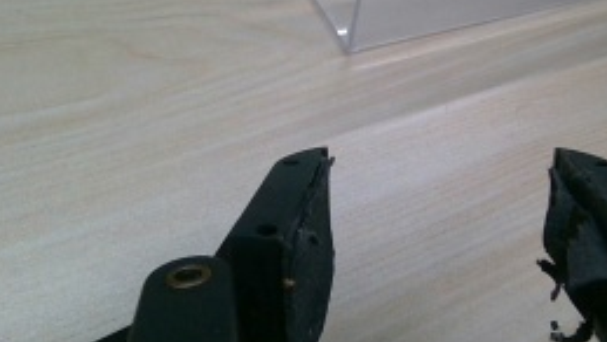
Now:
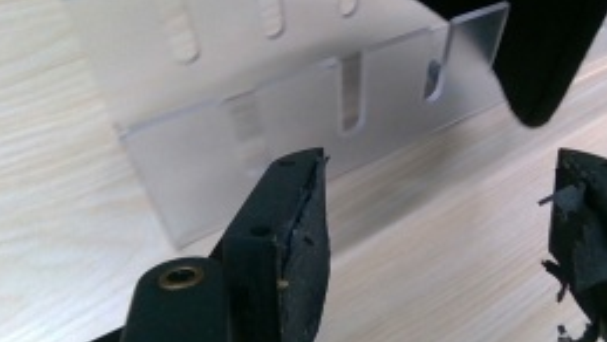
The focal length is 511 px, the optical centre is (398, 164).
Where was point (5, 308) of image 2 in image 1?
[193, 66]
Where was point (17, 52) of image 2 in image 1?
out of view
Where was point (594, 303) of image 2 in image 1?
on the gripper
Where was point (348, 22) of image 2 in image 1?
out of view
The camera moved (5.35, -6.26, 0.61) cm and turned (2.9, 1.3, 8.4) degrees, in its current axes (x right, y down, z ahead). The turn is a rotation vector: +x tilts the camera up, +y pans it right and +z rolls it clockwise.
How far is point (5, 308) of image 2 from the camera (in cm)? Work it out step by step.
Match in image 1: (193, 66)
Lens distortion: small
Corrected for the turn = (193, 66) rotated by (-2.9, -1.3, -8.4) degrees = (171, 123)
Parallax in y = 123 - 308 = -185 px
Pixels from centre = 123 - 164 = -41 px
Depth = (focal length · move down - pixels from centre · move ahead) / parallax = (511 · (-6.26) - (-41) · 0.61) / (-185) = (-3198.86 - (-25.01)) / (-185) = -3173.85 / (-185) = 17.2 cm
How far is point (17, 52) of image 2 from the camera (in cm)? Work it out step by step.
Match in image 1: out of view, so can't triangulate
Depth by eye ≈ 24.3 cm
